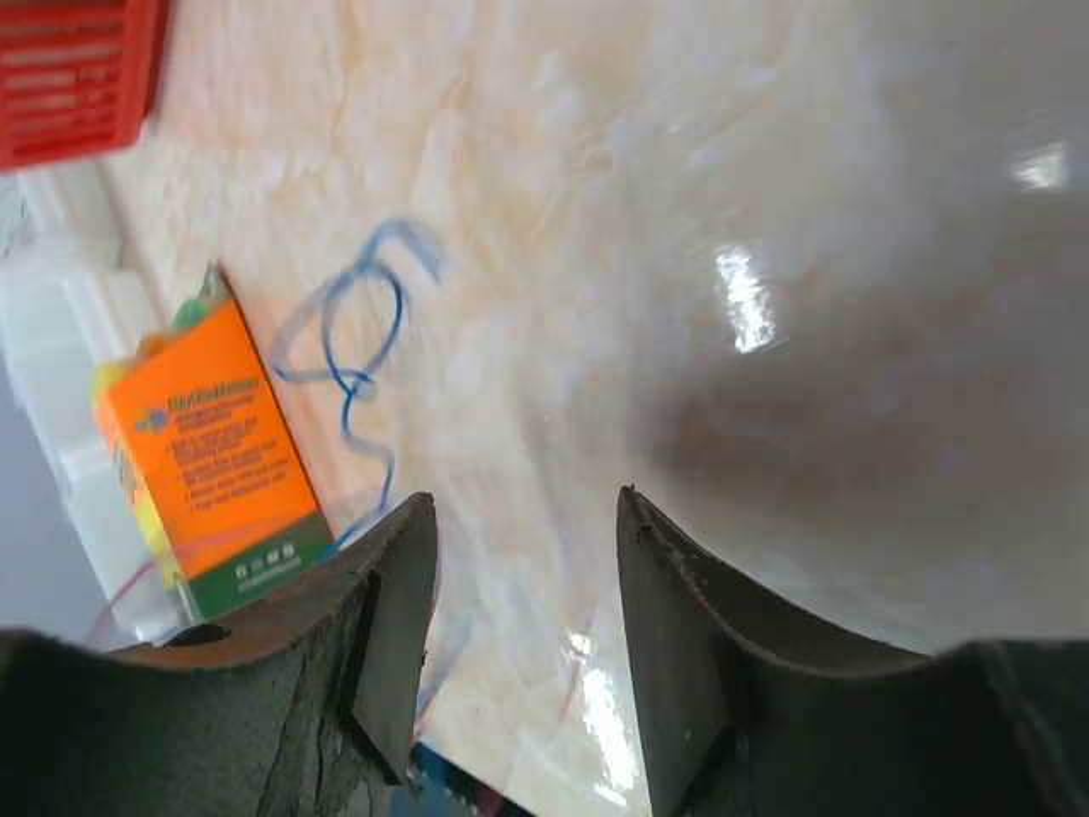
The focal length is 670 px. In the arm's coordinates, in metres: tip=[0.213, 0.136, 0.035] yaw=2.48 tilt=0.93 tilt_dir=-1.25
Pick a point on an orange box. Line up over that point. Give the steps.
Orange box: pixel (194, 429)
Going straight down, the gripper lands at: (605, 468)
Gap right in the picture ~ -0.206 m
Gap up in the picture ~ -0.049 m (measured parallel to the ground, though from here the point appears above the landing spot)
Picture right, in the arm's axes = (cos(yaw), sin(yaw)) = (cos(2.48), sin(2.48)) = (-0.789, 0.614)
Picture up, in the arm's axes = (-sin(yaw), cos(yaw)) = (-0.614, -0.789)
Move = gap right * picture right + gap up * picture up = -0.206 * (-0.789, 0.614) + (-0.049) * (-0.614, -0.789) = (0.193, -0.088) m
Target = tip + move = (0.213, 0.136) + (0.193, -0.088) = (0.406, 0.048) m
Length of the move = sqrt(0.193**2 + (-0.088)**2) = 0.212 m
Already lined up (within 0.02 m)? 0.212 >= 0.02, so no
